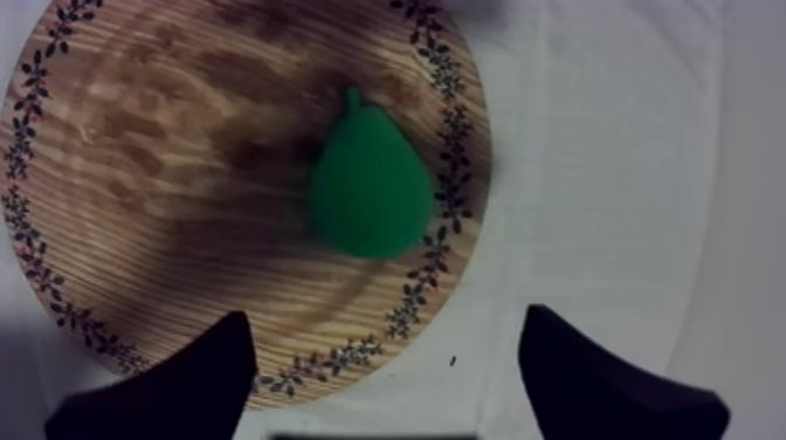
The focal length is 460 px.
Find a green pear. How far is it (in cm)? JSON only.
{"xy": [371, 187], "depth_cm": 20.8}
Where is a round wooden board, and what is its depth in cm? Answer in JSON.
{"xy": [151, 164], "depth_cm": 22.5}
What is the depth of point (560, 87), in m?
0.280
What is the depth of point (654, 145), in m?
0.311
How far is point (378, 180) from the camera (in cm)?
20.8
